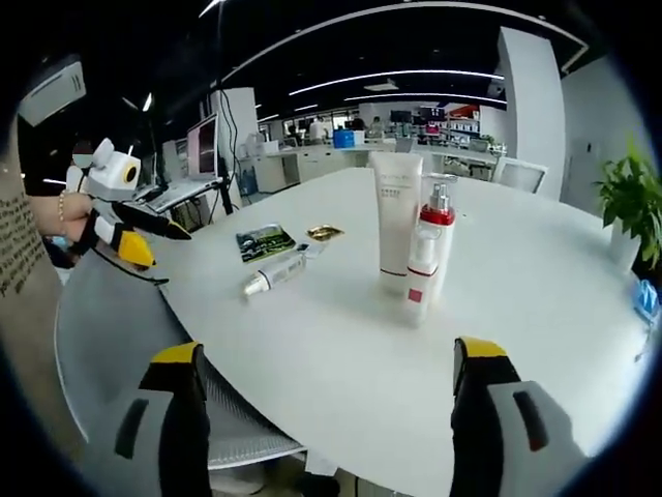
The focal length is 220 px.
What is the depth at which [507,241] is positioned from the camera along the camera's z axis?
36.4 centimetres

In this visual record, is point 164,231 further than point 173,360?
Yes

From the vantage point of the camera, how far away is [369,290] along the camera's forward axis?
1.007 ft

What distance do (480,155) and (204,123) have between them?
9.580ft

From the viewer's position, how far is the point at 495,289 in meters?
0.258

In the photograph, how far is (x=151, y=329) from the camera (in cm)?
25.0

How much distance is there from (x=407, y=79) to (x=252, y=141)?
423.6 cm

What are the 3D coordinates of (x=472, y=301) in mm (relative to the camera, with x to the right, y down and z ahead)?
(201, 75, 250)

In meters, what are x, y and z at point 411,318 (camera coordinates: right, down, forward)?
(0.096, 0.082, 0.232)

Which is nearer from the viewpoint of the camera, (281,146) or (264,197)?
(264,197)

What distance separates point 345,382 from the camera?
0.612ft

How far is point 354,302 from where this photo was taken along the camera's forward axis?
288mm

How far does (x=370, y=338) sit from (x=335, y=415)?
0.332ft

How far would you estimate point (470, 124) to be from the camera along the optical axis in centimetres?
399.6

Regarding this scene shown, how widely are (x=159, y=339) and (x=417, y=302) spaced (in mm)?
361

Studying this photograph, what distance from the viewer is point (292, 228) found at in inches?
20.99

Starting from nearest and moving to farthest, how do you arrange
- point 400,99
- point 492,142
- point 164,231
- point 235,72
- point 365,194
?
point 164,231, point 365,194, point 235,72, point 492,142, point 400,99
